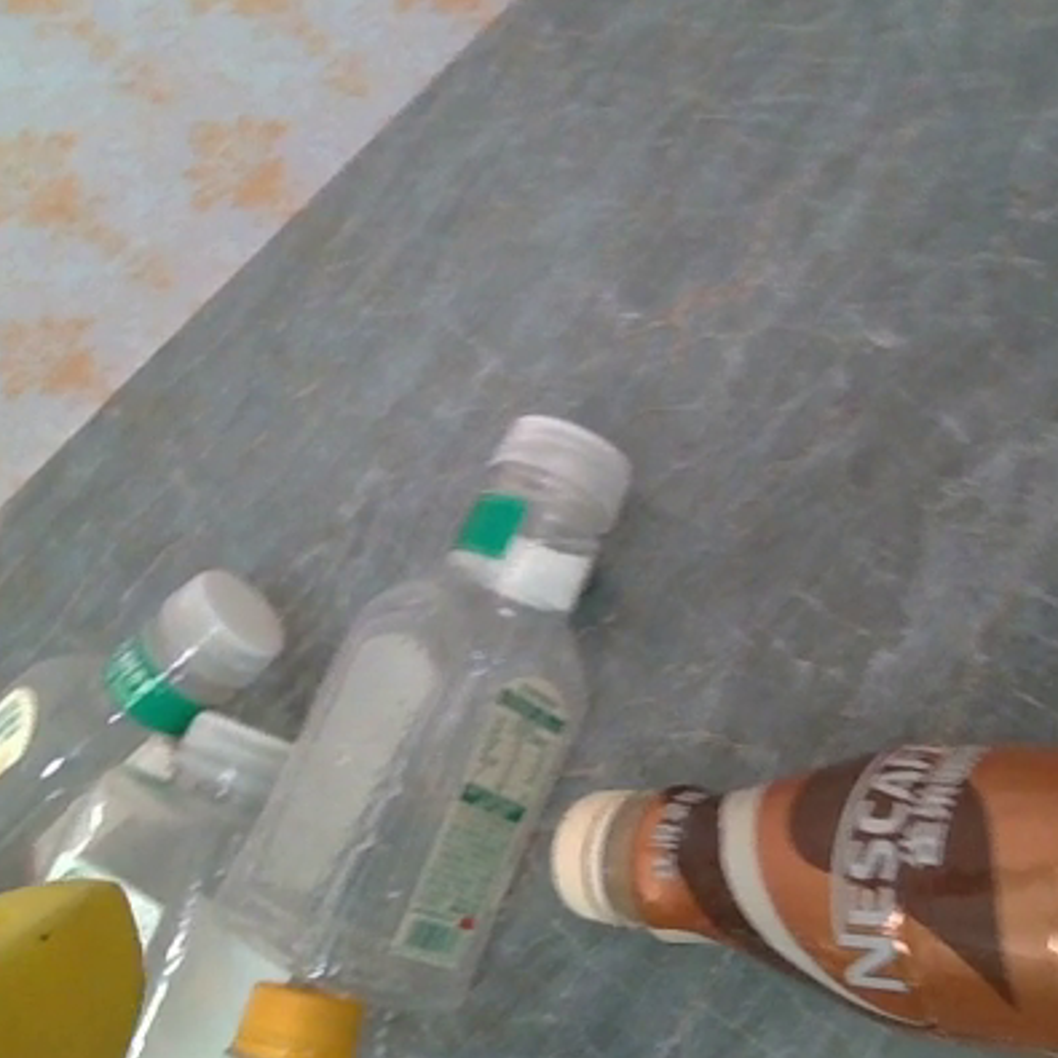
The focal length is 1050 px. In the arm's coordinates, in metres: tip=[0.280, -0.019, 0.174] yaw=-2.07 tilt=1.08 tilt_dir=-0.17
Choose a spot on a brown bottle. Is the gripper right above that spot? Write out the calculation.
Brown bottle: pixel (968, 906)
Where the gripper would land: (1004, 1033)
Gap right in the image ≈ 0.000 m
Gap up in the image ≈ 0.018 m
Image right, in the arm's axes = (cos(yaw), sin(yaw)) = (cos(-2.07), sin(-2.07)) = (-0.479, -0.878)
Image up, in the arm's axes = (-sin(yaw), cos(yaw)) = (0.878, -0.479)
Move = gap right * image right + gap up * image up = 0.000 * (-0.479, -0.878) + 0.018 * (0.878, -0.479) = (0.016, -0.009) m
New position = tip + move = (0.280, -0.019) + (0.016, -0.009) = (0.296, -0.028) m
Distance to move = sqrt(0.016^2 + (-0.009)^2) = 0.018 m
Lined up (within 0.02 m)? 0.018 < 0.02, so yes
